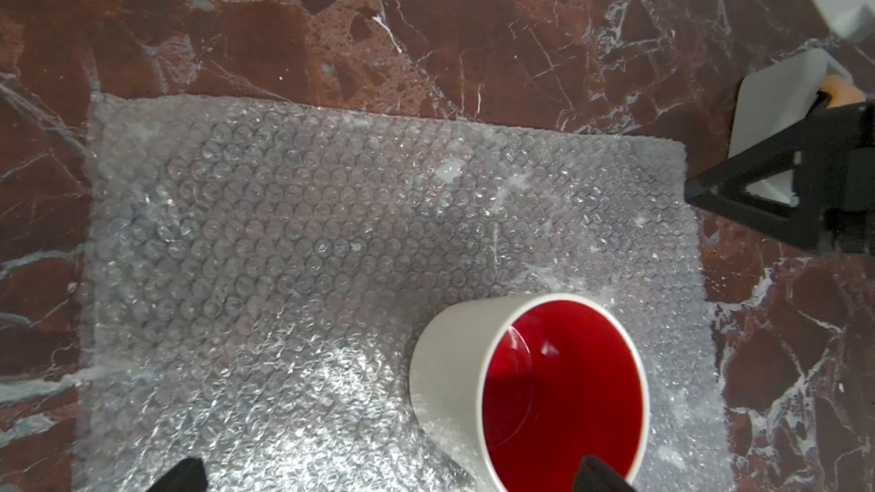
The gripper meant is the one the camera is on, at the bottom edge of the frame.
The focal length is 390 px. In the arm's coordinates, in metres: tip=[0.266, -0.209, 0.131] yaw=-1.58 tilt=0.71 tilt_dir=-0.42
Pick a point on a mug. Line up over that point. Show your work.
Mug: pixel (448, 381)
Going straight down, the gripper lands at: (315, 395)
Offset right in the picture ≈ 0.052 m
Offset up in the picture ≈ 0.010 m
Picture right, in the arm's axes = (cos(yaw), sin(yaw)) = (cos(-1.58), sin(-1.58)) = (-0.009, -1.000)
Picture up, in the arm's axes = (-sin(yaw), cos(yaw)) = (1.000, -0.009)
Move = offset right · picture right + offset up · picture up = 0.052 · (-0.009, -1.000) + 0.010 · (1.000, -0.009) = (0.010, -0.052) m
Target = tip + move = (0.266, -0.209) + (0.010, -0.052) = (0.276, -0.261) m
Distance to move = √(0.010² + (-0.052)²) = 0.053 m
Already lined up (within 0.02 m)? 0.053 ≥ 0.02, so no
